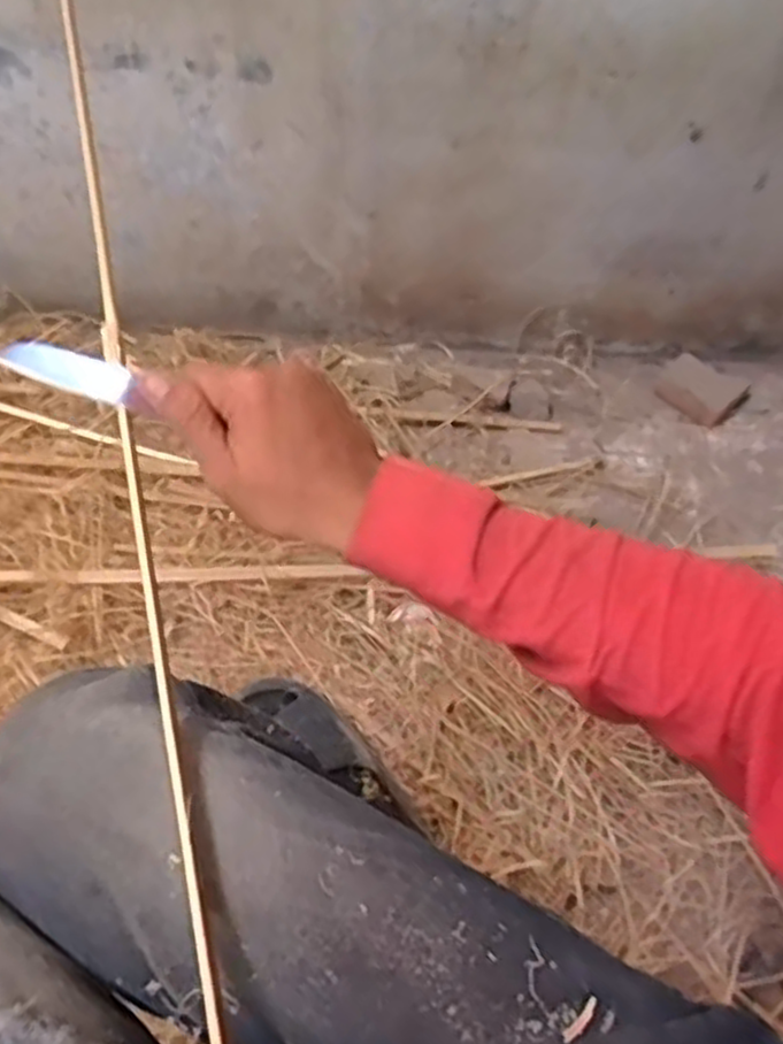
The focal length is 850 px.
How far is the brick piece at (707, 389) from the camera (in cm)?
118.3
